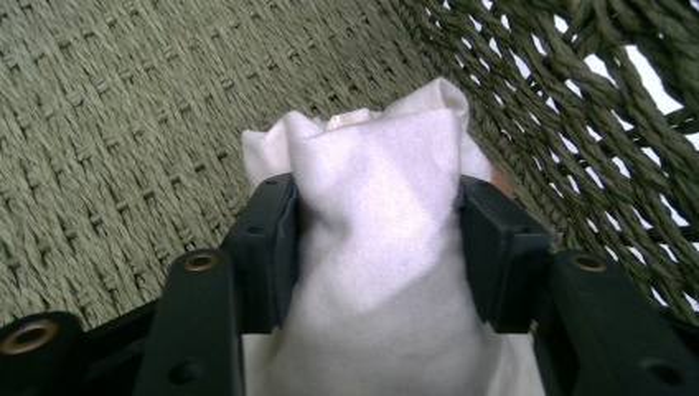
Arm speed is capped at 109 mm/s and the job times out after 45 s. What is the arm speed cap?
109 mm/s
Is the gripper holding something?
Yes, it is.
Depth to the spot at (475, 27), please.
About 11.9 cm
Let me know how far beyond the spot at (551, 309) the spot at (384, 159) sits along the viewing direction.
About 2.3 cm
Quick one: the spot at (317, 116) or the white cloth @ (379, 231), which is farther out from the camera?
The spot at (317, 116)
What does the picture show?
A black two-fingered gripper holds a bunched piece of white fabric above a green woven surface.
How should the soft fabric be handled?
Grip it firmly and lift slowly so it doesn't snag.
